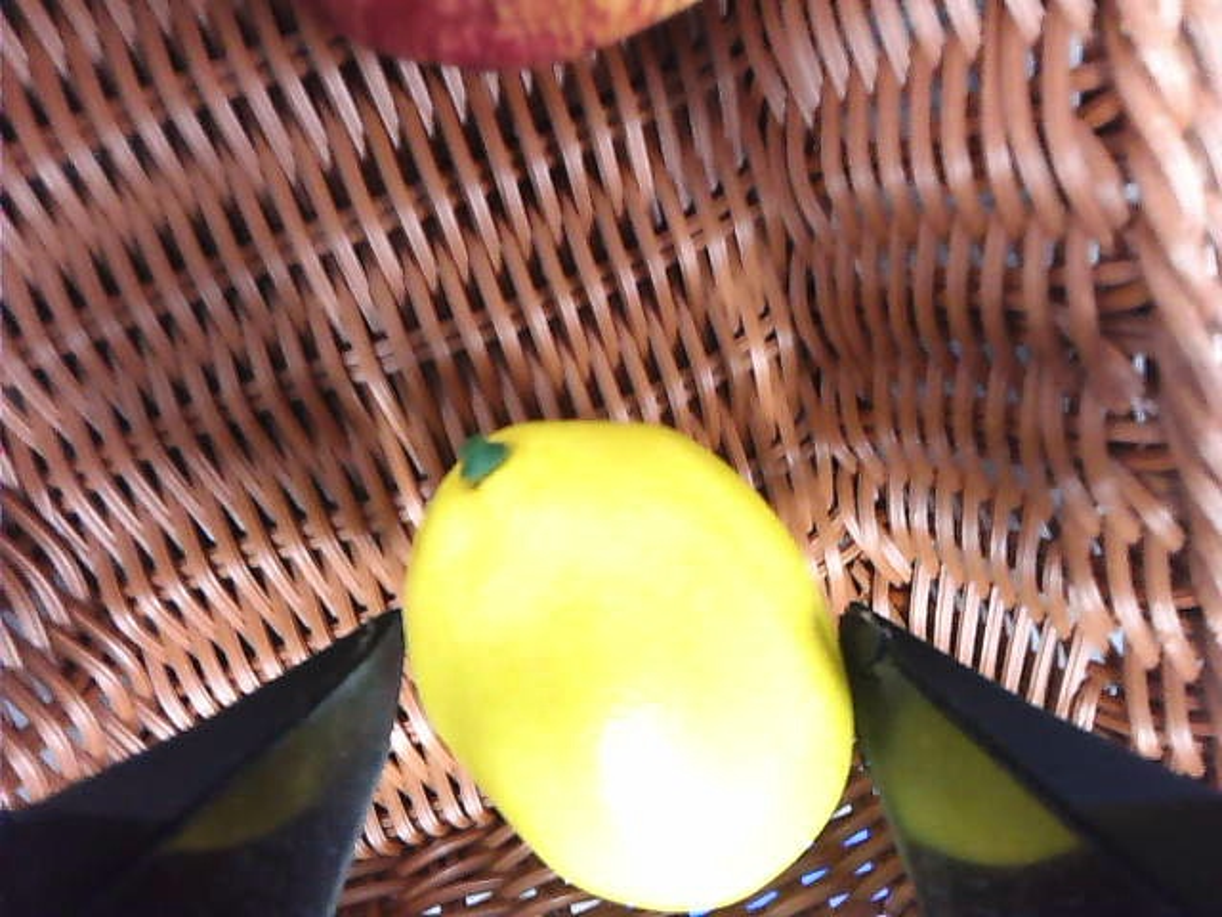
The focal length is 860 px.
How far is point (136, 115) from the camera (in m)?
0.13
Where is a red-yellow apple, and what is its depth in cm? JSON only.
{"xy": [472, 33], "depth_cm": 8.6}
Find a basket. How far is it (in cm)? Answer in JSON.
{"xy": [888, 247], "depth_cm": 13.0}
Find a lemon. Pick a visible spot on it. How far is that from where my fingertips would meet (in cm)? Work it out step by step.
Where the fingertips would meet: at (624, 635), depth ≈ 13.3 cm
Lemon: at (625, 654), depth ≈ 10.8 cm
Forward = object depth - fingertip depth = 10.8 - 13.3 = -2.5 cm
Right of the fingertips ≈ 0.0 cm
Down from the fingertips ≈ -0.3 cm
Distance = √(forward² + right² + down²) = √((-2.5)² + 0.0² + (-0.3)²) = 2.5 cm
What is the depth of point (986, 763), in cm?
9.1
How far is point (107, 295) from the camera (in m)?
0.14
